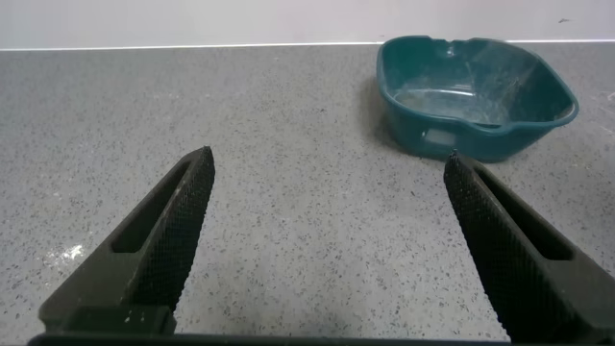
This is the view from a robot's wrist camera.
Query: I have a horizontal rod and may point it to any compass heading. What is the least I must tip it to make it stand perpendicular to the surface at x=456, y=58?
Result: ~23 degrees
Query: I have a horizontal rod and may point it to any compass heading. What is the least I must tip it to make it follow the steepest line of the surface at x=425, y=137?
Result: ~73 degrees
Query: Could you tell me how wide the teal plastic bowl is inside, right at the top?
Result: ~20.0 centimetres
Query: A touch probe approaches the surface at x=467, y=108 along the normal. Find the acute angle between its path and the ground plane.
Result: ~85 degrees
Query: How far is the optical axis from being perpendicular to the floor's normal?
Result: ~47 degrees
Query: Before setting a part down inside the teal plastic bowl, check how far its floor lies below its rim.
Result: ~7.4 centimetres
